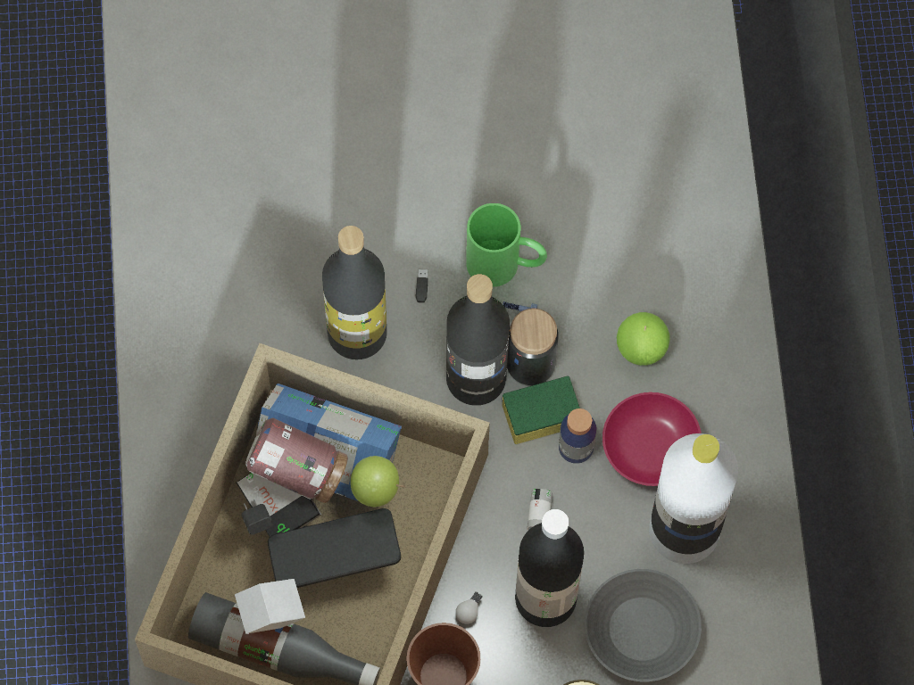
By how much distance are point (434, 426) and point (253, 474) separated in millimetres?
230

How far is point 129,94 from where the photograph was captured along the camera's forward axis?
3.798 metres

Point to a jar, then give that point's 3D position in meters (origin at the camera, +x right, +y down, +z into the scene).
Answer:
(532, 346), at (0.092, 0.005, 3.544)

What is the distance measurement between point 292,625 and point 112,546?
865mm

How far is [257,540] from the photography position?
357.2 centimetres

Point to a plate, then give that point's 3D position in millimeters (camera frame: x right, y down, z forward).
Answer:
[643, 625], at (227, 346, 3534)

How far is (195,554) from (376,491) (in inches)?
9.52

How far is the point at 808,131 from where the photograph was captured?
12.863ft

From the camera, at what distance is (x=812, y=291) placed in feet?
13.060

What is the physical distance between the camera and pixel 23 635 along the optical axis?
4.236 metres

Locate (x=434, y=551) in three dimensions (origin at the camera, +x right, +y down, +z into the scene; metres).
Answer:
(-0.027, 0.249, 3.446)

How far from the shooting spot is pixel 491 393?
3617 mm

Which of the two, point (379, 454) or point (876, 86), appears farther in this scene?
point (876, 86)

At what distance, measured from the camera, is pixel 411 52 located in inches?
150.54

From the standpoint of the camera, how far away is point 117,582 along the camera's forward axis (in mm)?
4267

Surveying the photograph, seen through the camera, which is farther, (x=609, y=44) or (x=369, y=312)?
(x=609, y=44)

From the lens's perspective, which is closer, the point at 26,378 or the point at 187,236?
the point at 187,236

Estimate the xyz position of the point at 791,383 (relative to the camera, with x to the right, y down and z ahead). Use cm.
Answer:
(49.0, 6.1, 423.8)

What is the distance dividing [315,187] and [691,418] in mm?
578
